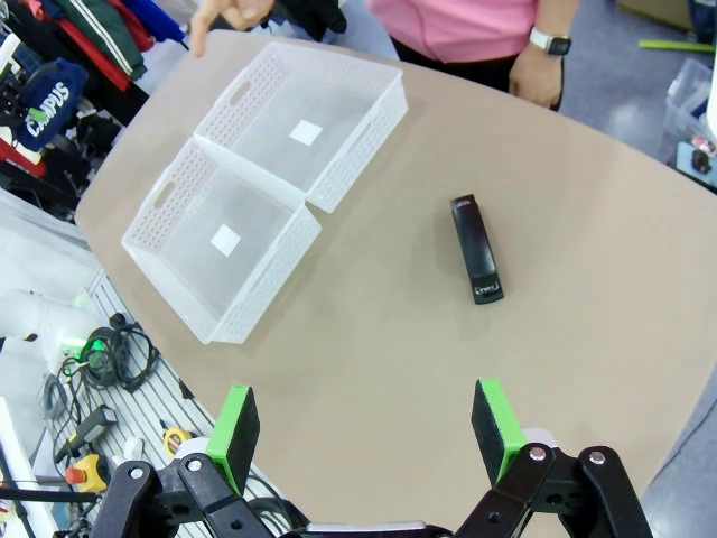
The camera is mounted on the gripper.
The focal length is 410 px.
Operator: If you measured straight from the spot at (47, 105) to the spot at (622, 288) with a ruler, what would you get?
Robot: Approximately 89.1 cm
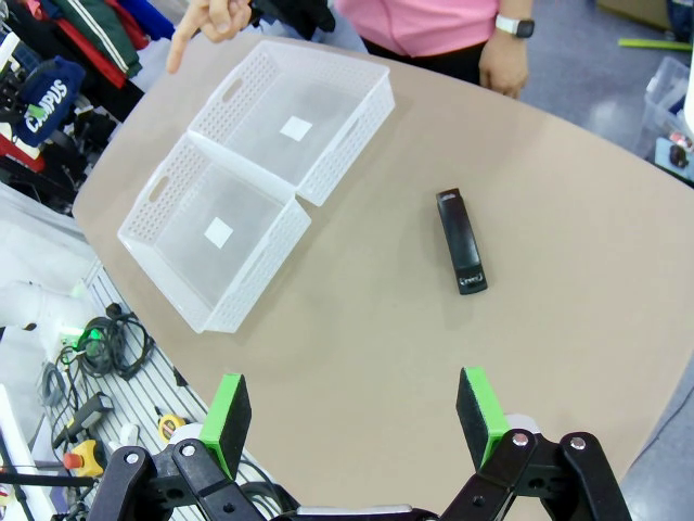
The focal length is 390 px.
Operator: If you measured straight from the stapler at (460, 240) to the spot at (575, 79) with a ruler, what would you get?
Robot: Approximately 155.7 cm
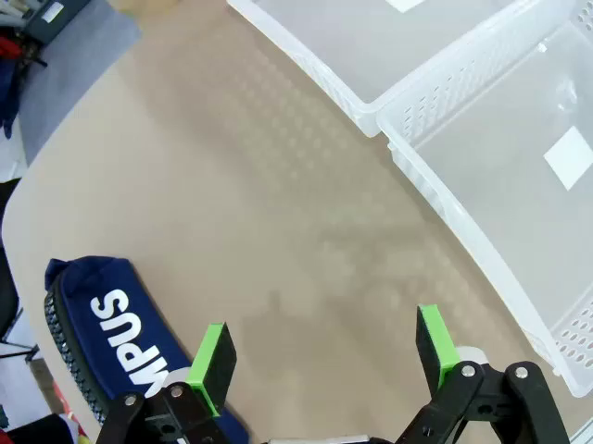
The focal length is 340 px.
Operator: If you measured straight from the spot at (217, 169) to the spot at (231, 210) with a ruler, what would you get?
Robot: Approximately 3.8 cm
